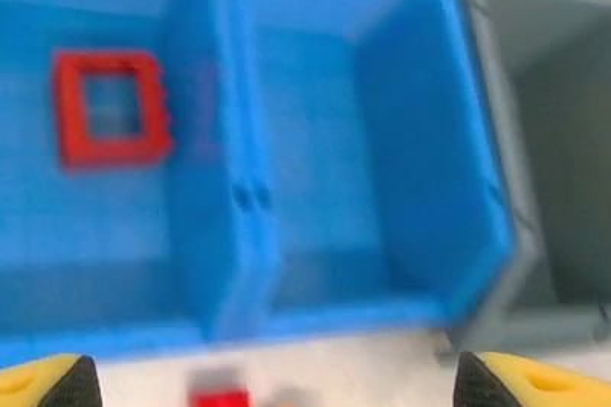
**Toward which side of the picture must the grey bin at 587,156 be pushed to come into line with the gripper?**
left

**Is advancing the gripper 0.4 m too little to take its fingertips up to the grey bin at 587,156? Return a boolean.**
false

